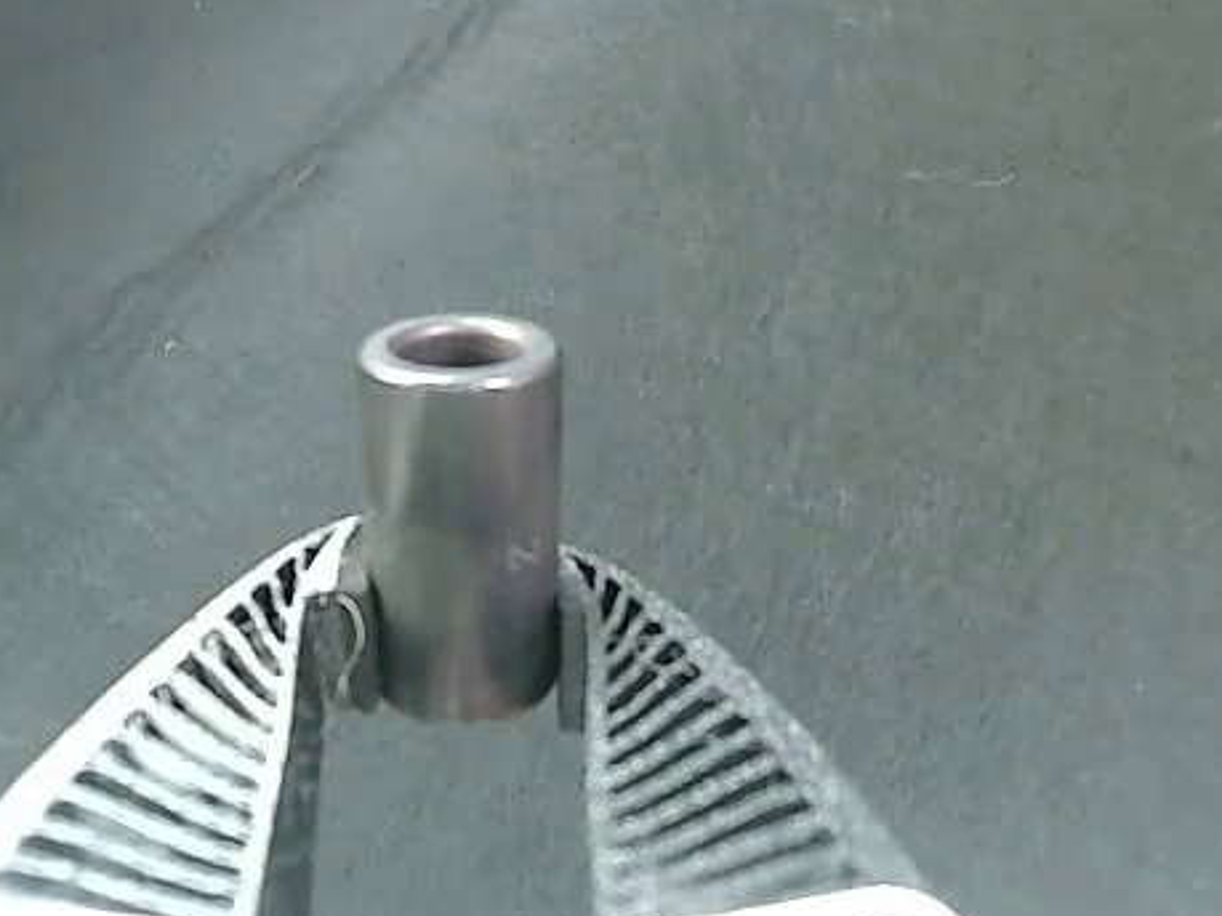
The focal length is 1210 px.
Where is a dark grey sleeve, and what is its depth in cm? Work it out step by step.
Pixel: (461, 459)
Edges: (459, 315), (459, 720)
Apparent size = 720 - 315 = 405 px
True size ≈ 4.1 cm
Distance from the camera = focal length * true size / apparent size = 1210 * 4.1 / 405 = 12.2 cm
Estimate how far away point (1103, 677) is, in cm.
24.3
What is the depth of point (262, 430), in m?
0.286
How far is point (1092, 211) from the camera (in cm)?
30.9
